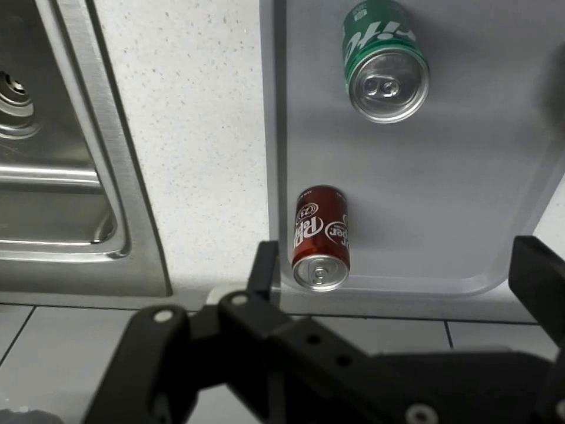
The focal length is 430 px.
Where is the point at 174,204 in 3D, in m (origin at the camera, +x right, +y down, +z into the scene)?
(-0.124, -0.009, 0.508)

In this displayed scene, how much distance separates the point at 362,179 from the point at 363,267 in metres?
0.146

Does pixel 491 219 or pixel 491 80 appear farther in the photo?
pixel 491 219

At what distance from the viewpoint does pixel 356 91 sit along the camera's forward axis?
11.17 inches

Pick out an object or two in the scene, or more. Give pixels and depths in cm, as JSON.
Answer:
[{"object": "green can", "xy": [384, 65], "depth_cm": 27.1}, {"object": "red can", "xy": [321, 229], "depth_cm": 41.6}]

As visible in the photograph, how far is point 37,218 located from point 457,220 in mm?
548

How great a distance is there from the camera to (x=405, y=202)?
1.566 feet

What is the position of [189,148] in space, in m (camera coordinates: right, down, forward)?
(-0.096, -0.066, 0.454)

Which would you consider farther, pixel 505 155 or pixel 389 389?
pixel 505 155

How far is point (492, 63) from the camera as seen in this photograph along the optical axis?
36.5 centimetres

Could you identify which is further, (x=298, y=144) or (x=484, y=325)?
(x=484, y=325)

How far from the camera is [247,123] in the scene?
1.407 feet

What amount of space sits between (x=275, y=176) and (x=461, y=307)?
34.0cm

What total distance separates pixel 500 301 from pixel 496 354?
562 millimetres

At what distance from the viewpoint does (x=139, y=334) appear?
0.336 feet

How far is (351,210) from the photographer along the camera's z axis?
491mm

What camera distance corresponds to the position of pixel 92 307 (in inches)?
25.88

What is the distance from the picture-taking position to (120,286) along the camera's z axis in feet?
2.024
